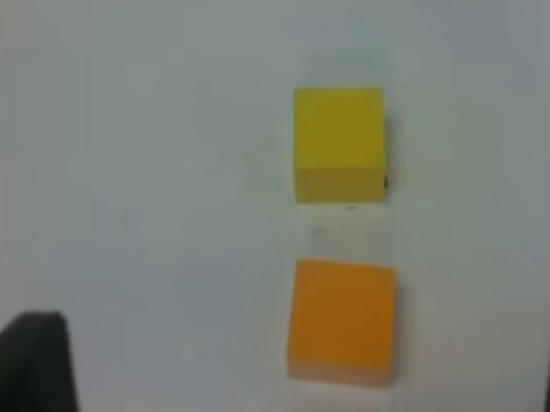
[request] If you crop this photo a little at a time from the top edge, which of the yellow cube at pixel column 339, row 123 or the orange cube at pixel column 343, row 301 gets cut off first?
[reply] The yellow cube
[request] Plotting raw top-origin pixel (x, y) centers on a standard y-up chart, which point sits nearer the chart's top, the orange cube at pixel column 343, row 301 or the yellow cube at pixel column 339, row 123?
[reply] The orange cube
